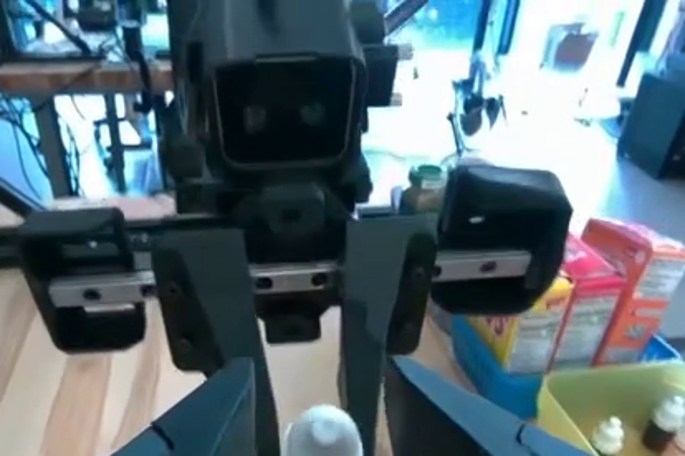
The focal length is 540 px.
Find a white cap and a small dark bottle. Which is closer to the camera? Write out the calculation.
White cap: at (321, 437), depth ≈ 11.4 cm
Small dark bottle: at (667, 420), depth ≈ 39.0 cm
Depths: 11.4 < 39.0
Closer to the camera: white cap
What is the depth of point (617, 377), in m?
0.39
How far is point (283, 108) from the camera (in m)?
0.17
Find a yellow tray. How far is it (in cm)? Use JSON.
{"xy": [586, 395], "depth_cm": 39.5}
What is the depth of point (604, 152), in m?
3.33
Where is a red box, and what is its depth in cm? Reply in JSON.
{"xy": [598, 280], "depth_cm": 38.4}
